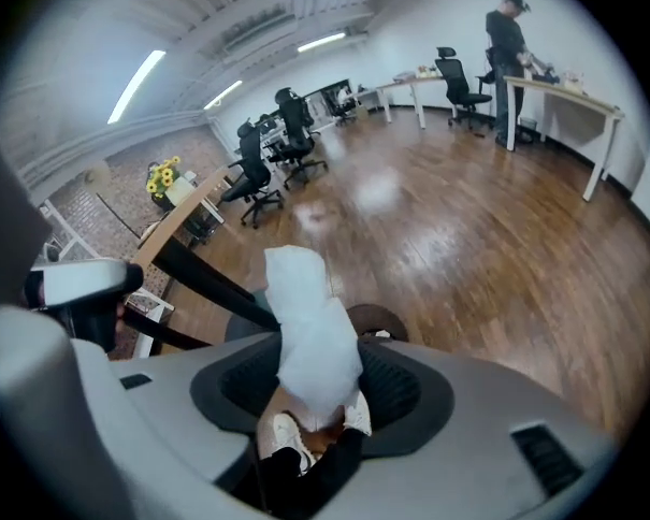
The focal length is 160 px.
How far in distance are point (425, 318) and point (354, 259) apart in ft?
1.59

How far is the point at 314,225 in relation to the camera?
129.5 cm

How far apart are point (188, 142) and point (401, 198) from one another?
5.23 meters

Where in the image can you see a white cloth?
(311, 337)

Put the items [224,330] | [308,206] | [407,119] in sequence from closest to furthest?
[224,330] → [308,206] → [407,119]

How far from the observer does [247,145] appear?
5.099ft

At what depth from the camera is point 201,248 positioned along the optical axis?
2280 millimetres

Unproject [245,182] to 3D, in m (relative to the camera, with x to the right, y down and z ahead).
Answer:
(-0.907, -0.892, 1.628)

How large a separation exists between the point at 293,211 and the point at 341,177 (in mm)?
636

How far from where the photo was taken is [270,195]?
1.93 meters

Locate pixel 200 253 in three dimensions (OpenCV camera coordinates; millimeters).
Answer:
(-1976, -103, 2185)

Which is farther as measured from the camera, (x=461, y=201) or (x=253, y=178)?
(x=253, y=178)

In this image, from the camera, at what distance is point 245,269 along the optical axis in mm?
1343

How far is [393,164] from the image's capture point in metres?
1.40

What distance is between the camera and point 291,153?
1.74 meters

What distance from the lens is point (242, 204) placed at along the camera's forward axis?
2642 millimetres

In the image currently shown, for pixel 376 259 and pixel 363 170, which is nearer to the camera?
pixel 376 259

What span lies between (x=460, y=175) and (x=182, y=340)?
2025 mm
